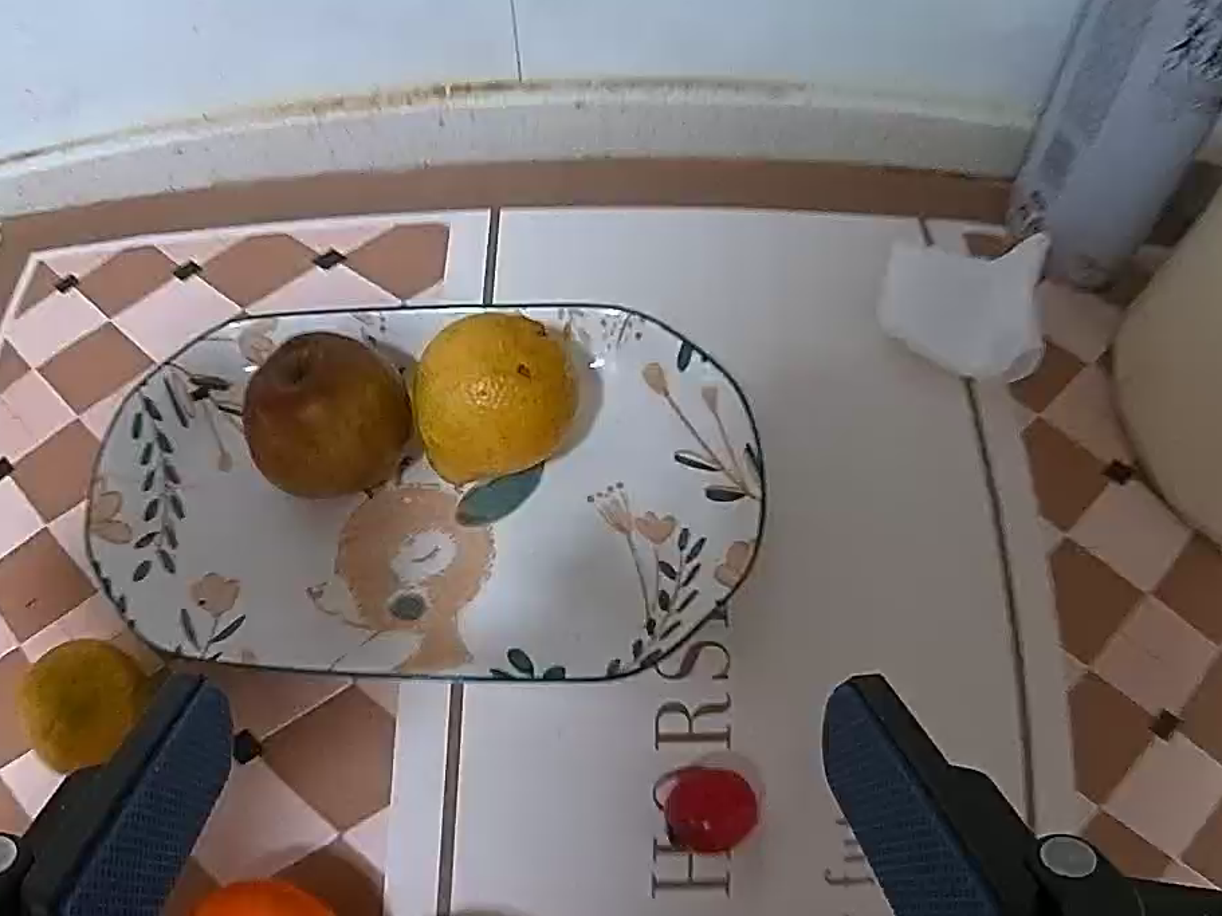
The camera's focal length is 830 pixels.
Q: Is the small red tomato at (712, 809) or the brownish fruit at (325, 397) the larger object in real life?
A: The brownish fruit
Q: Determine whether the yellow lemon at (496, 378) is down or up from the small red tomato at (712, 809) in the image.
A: Up
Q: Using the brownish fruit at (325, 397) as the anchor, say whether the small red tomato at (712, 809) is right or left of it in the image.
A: Right
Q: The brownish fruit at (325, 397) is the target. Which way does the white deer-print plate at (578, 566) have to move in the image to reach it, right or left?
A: Left
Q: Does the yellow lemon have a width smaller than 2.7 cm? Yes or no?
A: No
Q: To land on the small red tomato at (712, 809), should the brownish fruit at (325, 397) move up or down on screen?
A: Down
